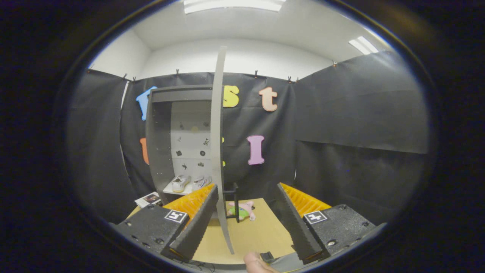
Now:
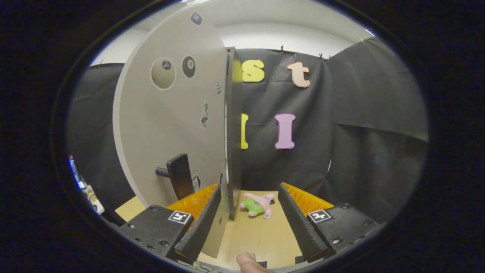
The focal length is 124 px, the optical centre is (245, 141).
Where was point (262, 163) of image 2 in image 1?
[237, 177]
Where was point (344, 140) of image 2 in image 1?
[306, 153]
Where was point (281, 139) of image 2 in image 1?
[253, 157]
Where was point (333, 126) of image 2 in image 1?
[296, 142]
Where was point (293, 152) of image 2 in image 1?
[263, 167]
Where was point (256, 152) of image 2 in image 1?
[232, 169]
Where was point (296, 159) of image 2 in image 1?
[266, 171]
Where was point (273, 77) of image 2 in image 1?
[246, 102]
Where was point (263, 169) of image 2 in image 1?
[239, 182]
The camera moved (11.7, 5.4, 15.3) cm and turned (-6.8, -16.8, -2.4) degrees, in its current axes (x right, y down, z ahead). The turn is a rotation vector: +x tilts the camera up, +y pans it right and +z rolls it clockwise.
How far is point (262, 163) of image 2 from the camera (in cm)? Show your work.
In image 1: (237, 177)
Lens distortion: too large to triangulate
Depth ≈ 99.2 cm
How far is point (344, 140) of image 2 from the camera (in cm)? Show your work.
In image 1: (306, 153)
Lens distortion: too large to triangulate
Depth ≈ 72.8 cm
